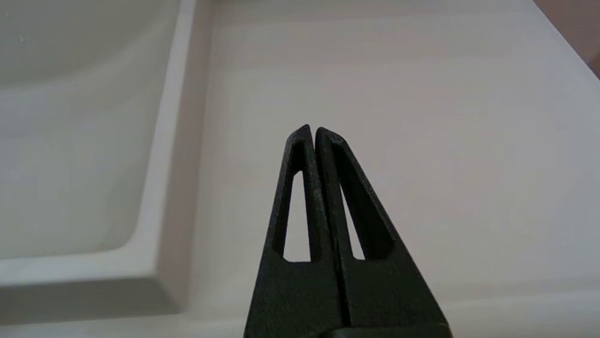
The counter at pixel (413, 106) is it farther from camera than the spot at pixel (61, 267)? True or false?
True.
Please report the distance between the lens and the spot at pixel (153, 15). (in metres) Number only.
0.407
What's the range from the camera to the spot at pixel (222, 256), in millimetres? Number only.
265
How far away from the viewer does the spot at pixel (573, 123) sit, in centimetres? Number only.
33.6
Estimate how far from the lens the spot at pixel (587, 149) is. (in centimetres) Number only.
31.9
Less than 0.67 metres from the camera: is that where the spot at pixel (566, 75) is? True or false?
True.
